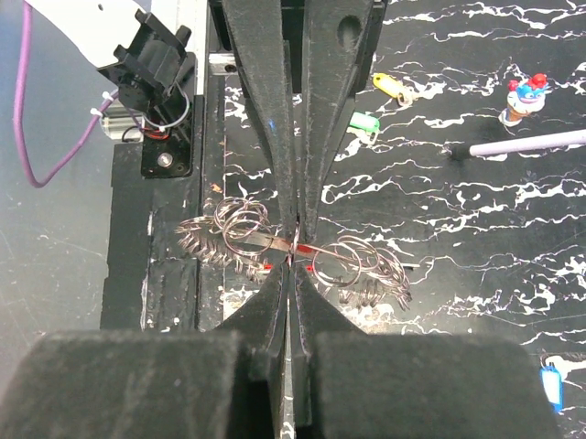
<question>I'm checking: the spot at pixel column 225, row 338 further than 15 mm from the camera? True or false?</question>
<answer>True.</answer>
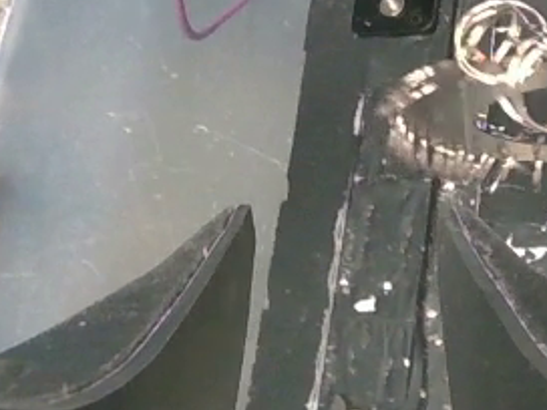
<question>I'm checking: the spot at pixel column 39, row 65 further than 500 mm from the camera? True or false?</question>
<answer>True.</answer>
